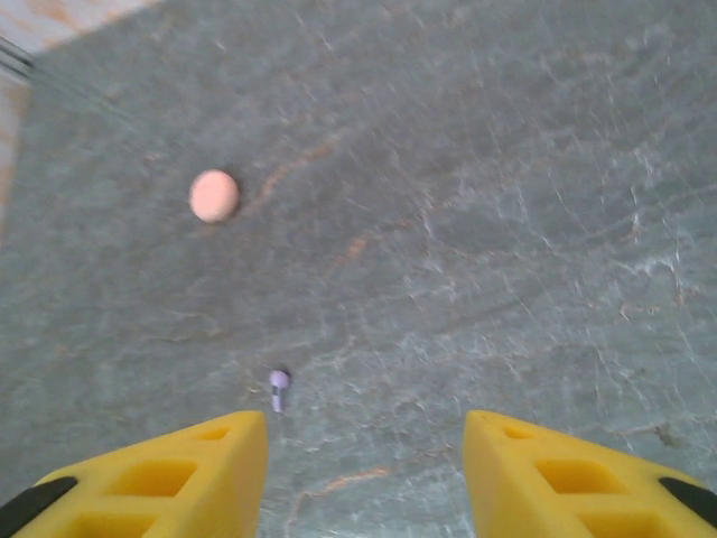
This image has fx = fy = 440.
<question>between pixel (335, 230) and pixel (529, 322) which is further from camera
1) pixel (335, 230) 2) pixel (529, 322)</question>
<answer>1</answer>
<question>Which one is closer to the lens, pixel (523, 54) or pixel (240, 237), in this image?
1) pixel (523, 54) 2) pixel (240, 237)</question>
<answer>1</answer>
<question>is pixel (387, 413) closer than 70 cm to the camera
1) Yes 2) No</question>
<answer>1</answer>
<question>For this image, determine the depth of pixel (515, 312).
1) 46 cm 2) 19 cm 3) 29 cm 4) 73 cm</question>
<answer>3</answer>
